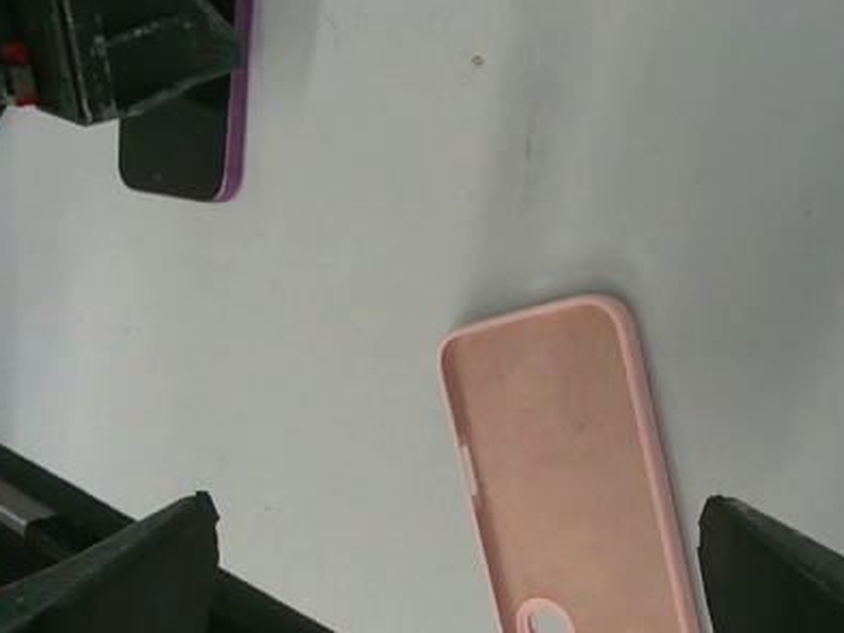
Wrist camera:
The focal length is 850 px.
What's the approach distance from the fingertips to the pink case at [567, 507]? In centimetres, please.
About 8.5 cm, forward only.
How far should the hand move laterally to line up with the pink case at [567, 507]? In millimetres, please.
Roughly 39 mm right.
